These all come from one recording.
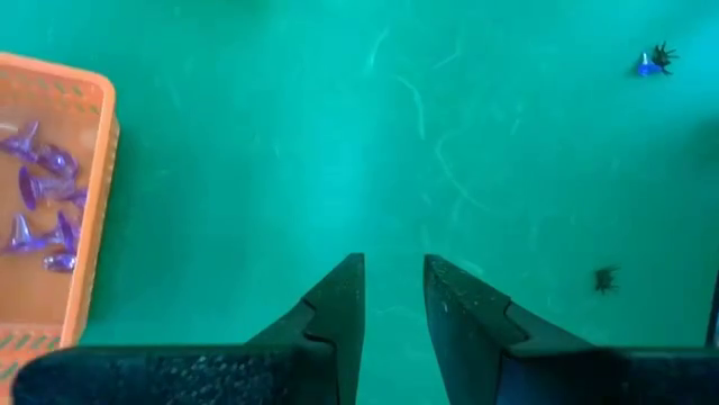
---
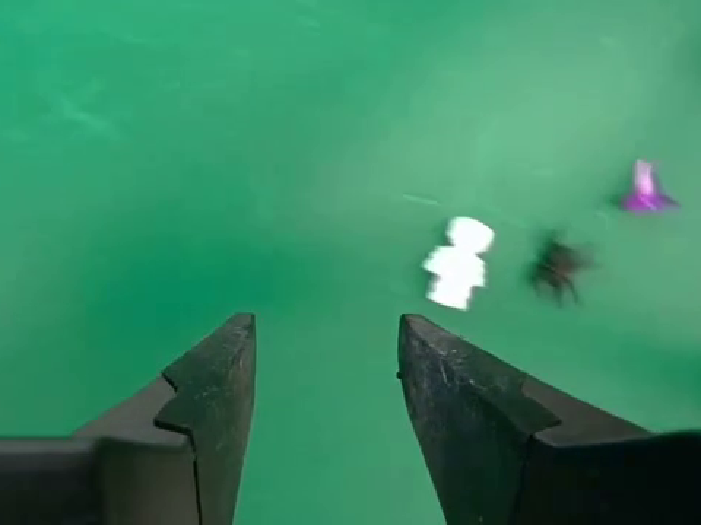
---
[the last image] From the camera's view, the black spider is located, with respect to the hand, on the right.
